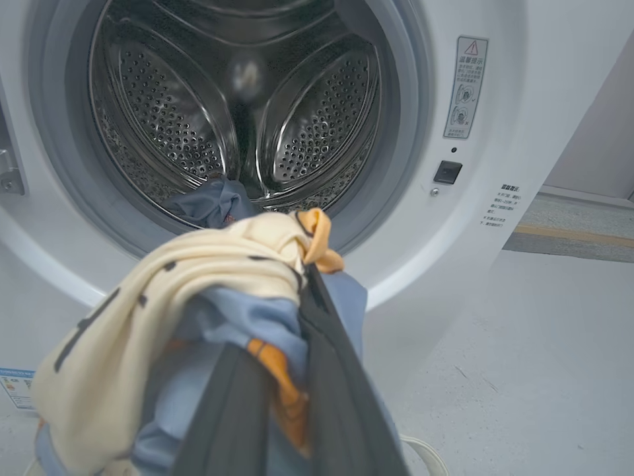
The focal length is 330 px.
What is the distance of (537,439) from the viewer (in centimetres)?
61.8

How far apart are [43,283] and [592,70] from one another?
528 millimetres

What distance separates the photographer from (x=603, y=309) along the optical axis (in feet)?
3.320

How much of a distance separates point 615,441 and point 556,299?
0.443m

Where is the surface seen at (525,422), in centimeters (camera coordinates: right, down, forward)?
(40.9, 36.2, 64.3)

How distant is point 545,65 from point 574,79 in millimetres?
33

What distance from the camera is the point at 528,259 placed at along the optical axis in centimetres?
116.6

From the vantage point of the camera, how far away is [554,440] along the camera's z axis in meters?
0.624

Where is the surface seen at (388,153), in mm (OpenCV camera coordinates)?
(67, -77, 299)

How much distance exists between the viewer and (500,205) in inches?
12.78

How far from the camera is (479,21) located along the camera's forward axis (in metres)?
0.234

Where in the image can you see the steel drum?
[247,112]

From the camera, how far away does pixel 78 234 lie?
29.3cm

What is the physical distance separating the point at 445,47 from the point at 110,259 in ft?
1.168

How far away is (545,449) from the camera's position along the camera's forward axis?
60.5 centimetres

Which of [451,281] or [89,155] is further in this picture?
[451,281]

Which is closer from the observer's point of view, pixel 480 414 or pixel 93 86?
pixel 93 86

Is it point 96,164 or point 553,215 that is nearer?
point 96,164
